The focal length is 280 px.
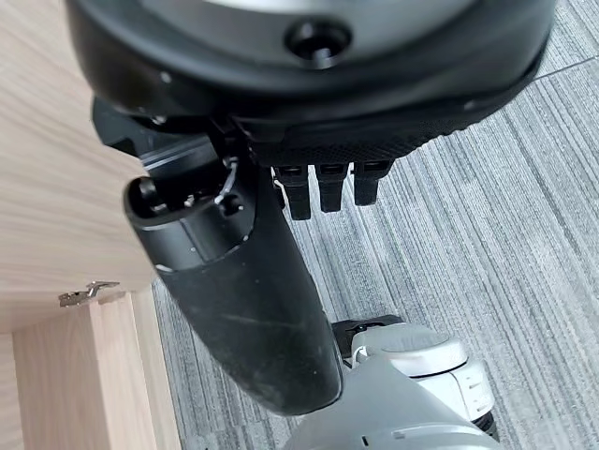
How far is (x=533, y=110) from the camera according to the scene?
0.534 m

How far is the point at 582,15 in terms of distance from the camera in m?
0.533

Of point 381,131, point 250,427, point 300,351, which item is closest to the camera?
point 381,131

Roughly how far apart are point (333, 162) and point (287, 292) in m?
0.036

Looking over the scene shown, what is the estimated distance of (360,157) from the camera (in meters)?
0.069

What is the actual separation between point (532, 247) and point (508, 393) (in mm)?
255

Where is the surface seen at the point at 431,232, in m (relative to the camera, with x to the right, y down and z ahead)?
(0.258, -0.006, 0.548)

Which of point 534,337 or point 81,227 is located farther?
point 534,337

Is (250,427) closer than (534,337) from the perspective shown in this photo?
No

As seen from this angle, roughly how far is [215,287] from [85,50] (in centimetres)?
5.0

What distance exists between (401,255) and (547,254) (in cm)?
24.1

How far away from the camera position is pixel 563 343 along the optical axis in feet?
1.547

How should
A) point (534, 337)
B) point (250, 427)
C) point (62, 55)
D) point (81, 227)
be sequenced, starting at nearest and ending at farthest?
point (62, 55), point (81, 227), point (534, 337), point (250, 427)

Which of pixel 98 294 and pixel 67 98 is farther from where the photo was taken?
pixel 98 294

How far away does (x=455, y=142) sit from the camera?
1.841 feet

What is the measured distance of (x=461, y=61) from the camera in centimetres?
4.4

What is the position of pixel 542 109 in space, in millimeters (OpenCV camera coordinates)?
(458, -236, 530)

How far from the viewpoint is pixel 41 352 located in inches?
24.81

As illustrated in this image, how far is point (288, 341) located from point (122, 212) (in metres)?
0.340

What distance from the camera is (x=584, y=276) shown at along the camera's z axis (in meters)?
0.477

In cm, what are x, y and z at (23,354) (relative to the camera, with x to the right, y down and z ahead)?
(-62.1, 27.1, 63.4)

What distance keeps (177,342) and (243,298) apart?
67.2cm

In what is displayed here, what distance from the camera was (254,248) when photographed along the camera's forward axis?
0.222 feet
